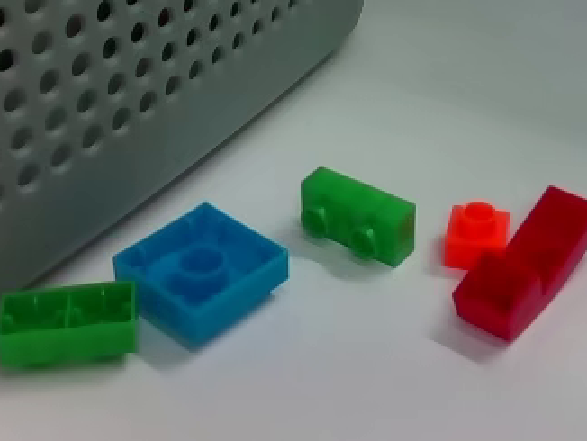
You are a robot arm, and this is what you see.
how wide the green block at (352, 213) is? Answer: 17 mm.
